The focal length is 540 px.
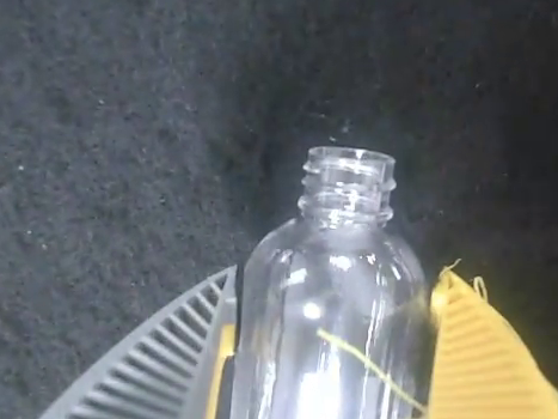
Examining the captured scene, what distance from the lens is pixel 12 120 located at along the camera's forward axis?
137mm

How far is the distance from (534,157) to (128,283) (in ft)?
0.374

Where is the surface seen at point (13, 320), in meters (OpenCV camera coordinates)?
(-0.076, 0.032, 0.161)

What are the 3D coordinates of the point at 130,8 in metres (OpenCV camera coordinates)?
(-0.034, -0.046, 0.125)

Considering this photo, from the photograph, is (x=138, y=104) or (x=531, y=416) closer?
(x=531, y=416)

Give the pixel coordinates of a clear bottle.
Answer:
[327,368]

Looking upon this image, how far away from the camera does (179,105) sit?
0.134m

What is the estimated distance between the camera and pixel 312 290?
110 mm

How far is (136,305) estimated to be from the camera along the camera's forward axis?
0.157m

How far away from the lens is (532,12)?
12.2cm

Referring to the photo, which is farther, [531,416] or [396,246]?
[396,246]

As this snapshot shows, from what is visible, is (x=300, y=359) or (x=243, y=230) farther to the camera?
(x=243, y=230)

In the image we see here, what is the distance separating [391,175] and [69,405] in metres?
0.072

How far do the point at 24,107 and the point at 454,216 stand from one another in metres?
0.112

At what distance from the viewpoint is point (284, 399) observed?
0.112 meters

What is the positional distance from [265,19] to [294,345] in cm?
7.3

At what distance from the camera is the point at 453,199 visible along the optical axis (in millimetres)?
141

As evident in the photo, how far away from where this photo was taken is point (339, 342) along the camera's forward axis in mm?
109
